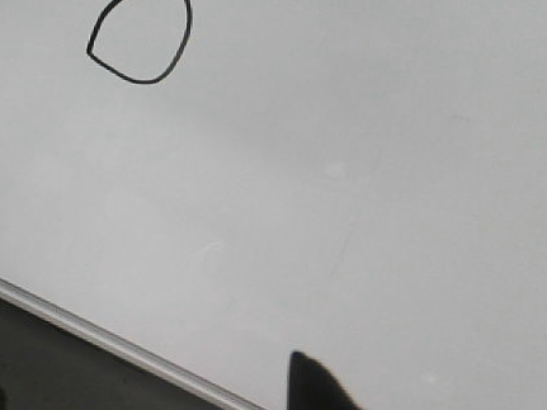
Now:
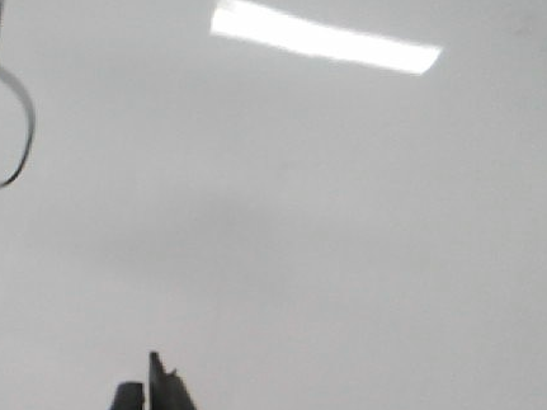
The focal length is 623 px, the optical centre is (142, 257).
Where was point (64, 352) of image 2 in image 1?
[182, 253]
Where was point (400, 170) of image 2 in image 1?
out of view
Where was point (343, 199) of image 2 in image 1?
[512, 159]
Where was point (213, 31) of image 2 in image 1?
out of view
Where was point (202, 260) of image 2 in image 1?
[340, 194]
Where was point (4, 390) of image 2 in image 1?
[120, 275]
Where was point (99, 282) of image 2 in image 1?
[229, 195]
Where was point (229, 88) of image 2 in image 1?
[417, 17]
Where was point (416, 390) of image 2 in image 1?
[531, 358]
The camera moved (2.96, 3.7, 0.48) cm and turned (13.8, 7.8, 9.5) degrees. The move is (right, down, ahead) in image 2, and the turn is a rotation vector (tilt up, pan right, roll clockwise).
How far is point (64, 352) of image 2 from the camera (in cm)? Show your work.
Match in image 1: (182, 253)
Lens distortion: small
With the camera's turn undone = (182, 253) rotated by (-13.8, -7.8, -9.5) degrees = (108, 406)
Parallax in y = 406 - 352 = 54 px
Pixels from centre = 406 - 257 = 149 px
Depth = (focal length · move down - pixels from centre · move ahead) / parallax = (623 · 3.7 - 149 · 0.48) / 54 = (2305.1 - 71.52) / 54 = 2233.58 / 54 = 41.4 cm
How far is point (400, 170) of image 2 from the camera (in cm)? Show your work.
Match in image 1: out of view, so can't triangulate
Depth by eye ≈ 34.8 cm
